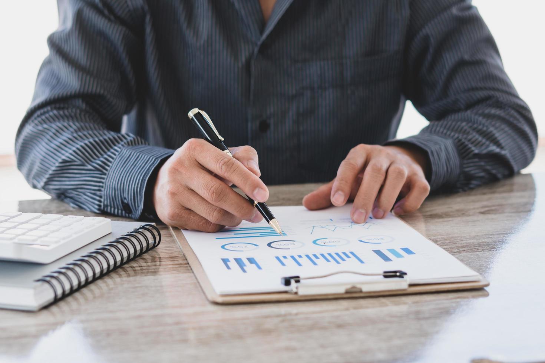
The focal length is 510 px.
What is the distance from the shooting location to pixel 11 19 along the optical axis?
3234mm

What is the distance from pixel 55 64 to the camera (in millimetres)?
1130

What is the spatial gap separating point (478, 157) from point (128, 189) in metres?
0.74

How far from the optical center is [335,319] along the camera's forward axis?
49 cm

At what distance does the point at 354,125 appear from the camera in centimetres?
135

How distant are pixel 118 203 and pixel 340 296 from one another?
19.4 inches

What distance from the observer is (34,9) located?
3238 millimetres

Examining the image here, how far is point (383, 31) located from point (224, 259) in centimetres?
90

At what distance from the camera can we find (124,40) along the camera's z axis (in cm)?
117

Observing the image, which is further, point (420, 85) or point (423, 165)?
point (420, 85)

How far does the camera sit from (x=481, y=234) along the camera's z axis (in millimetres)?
763

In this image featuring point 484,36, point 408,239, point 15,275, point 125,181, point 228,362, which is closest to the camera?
point 228,362

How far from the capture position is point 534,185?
1100mm

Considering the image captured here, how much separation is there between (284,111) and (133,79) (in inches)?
15.1

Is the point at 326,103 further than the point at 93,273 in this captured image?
Yes

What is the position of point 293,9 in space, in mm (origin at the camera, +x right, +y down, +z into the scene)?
(52, -421, 1237)

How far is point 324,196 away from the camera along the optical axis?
87 cm

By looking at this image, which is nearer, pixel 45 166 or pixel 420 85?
pixel 45 166

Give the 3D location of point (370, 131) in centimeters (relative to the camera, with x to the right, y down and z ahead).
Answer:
(27, -14, 138)

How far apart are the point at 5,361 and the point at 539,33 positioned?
4532 millimetres

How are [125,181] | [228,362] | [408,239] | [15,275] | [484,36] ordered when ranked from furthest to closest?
[484,36] > [125,181] > [408,239] > [15,275] > [228,362]

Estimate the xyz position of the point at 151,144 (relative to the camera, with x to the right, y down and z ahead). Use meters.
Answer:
(-0.33, -0.10, 1.39)

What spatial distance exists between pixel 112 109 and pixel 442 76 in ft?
2.73
